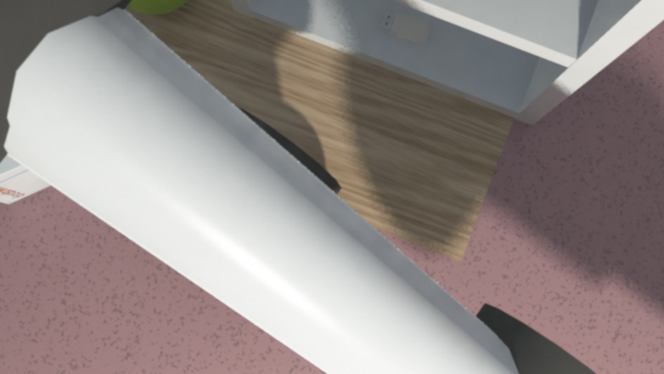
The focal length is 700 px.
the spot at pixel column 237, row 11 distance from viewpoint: 24.0 inches.
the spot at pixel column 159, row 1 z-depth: 22.2 inches.
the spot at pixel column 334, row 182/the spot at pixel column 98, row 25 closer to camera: The spot at pixel column 98, row 25.
